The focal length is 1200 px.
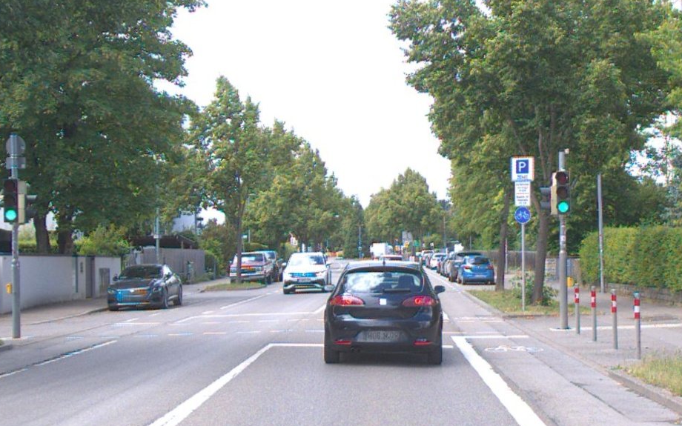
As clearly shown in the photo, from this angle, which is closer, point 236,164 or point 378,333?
point 378,333

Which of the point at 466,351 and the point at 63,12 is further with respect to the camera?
the point at 466,351

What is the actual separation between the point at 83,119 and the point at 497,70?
1757 centimetres

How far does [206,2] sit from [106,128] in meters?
6.35

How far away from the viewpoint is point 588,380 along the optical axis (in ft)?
49.2

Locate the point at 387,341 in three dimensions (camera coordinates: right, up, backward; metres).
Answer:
(0.63, -1.66, -16.17)

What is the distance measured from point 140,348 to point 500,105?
15.5 meters

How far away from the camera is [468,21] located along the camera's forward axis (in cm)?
3329

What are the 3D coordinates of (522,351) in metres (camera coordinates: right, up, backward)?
(2.99, -2.18, -19.57)

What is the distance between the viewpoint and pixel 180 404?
12.6 metres

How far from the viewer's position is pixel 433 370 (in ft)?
54.8

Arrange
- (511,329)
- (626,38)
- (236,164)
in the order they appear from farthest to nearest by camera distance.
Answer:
(236,164) > (626,38) > (511,329)

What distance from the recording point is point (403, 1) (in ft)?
111

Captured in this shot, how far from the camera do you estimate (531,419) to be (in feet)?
37.2

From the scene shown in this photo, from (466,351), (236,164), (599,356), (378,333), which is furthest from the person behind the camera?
(236,164)

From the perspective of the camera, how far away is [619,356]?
17955 mm

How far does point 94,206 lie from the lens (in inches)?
1697

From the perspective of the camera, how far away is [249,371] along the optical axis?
16163mm

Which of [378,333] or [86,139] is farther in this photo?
[86,139]

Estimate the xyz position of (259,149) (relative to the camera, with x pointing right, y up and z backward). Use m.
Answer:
(-4.31, 3.24, -64.12)

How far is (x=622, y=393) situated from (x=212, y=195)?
48.2 metres

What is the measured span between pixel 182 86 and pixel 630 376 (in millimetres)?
31534

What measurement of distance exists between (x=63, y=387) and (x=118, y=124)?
2765 centimetres
